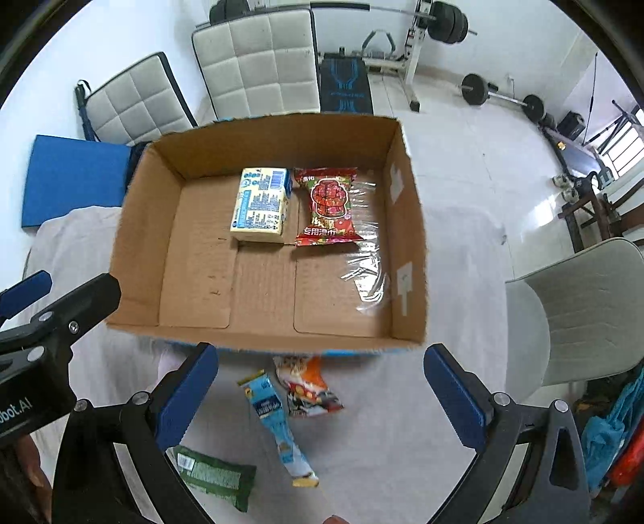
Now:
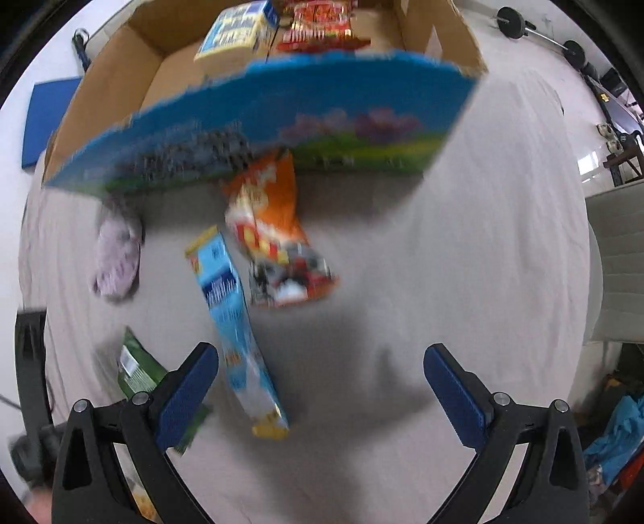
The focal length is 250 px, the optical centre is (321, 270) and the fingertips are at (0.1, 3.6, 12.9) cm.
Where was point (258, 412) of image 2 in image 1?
[299, 473]
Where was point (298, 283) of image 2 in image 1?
[322, 407]
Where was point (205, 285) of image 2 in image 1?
[256, 404]
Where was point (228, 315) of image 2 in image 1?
[278, 423]
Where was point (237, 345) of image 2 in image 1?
[286, 439]
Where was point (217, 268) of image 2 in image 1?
[266, 395]
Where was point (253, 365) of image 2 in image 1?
[296, 449]
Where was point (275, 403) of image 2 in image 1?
[309, 468]
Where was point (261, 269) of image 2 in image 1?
[299, 399]
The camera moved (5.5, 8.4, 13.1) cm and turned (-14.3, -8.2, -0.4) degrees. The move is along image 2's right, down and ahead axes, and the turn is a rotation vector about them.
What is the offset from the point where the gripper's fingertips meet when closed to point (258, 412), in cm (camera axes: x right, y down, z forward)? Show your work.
Same point in image 1: (299, 473)
Lens distortion: significant, but it mostly cancels in the depth
Without the rotation = (299, 473) rotated by (14.3, 8.2, 0.4) degrees = (335, 385)
Disparity in x = 335 - 258 = 77 px
Pixels from centre = 335 - 321 = 14 px
Depth = (focal length * move right - pixels from centre * move ahead) / disparity = (250 * 5.5 - 14 * 13.1) / 77 = (1375 - 183.4) / 77 = 1191.6 / 77 = 15.5 cm
Right of the camera ≈ -4.6 cm
Down from the camera ≈ 10.3 cm
Offset = (right, down, depth) - fingertips = (-4.6, 10.3, 15.5) - (0.1, 3.6, 12.9) = (-4.7, 6.7, 2.6) cm
Between the fingers? no
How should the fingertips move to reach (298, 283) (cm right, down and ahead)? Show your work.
Same point in image 1: (322, 407)
Lens distortion: significant, but it mostly cancels in the depth
Without the rotation = (322, 407) rotated by (14.3, 8.2, 0.4) degrees = (356, 335)
Disparity in x = 356 - 298 = 58 px
Pixels from centre = 356 - 321 = 35 px
Depth = (focal length * move right - pixels from centre * move ahead) / disparity = (250 * 5.5 - 35 * 13.1) / 58 = (1375 - 458.5) / 58 = 916.5 / 58 = 15.8 cm
Right of the camera = (x - centre x) * depth / focal length = (298 - 321) * 15.8 / 250 = -1.5 cm
Down from the camera = (y - centre y) * depth / focal length = (283 - 270) * 15.8 / 250 = 0.8 cm
Offset = (right, down, depth) - fingertips = (-1.5, 0.8, 15.8) - (0.1, 3.6, 12.9) = (-1.6, -2.8, 2.9) cm
Between the fingers? no
